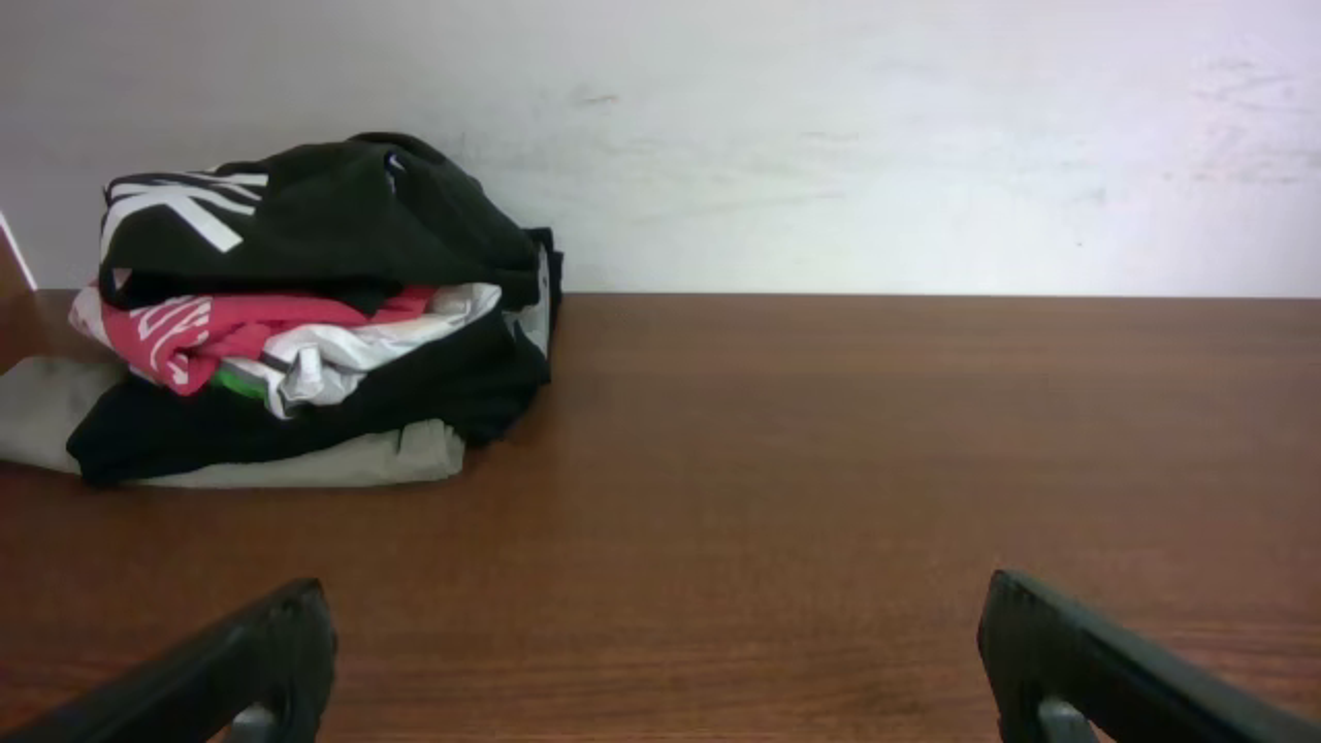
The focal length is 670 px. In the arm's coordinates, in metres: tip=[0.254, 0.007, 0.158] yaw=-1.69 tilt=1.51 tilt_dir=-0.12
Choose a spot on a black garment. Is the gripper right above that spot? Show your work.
Black garment: pixel (341, 217)
Spot straight below the gripper: below the image
Error right in the image ≈ -0.185 m
Error up in the image ≈ 0.310 m
Image right, in the arm's axes = (cos(yaw), sin(yaw)) = (cos(-1.69), sin(-1.69)) = (-0.119, -0.993)
Image up, in the arm's axes = (-sin(yaw), cos(yaw)) = (0.993, -0.119)
Move = error right × image right + error up × image up = -0.185 × (-0.119, -0.993) + 0.310 × (0.993, -0.119) = (0.330, 0.147) m
Goal = tip + move = (0.254, 0.007) + (0.330, 0.147) = (0.584, 0.154) m
Distance to move = √(0.330² + 0.147²) = 0.361 m
Lined up (within 0.02 m)? 0.361 ≥ 0.02, so no
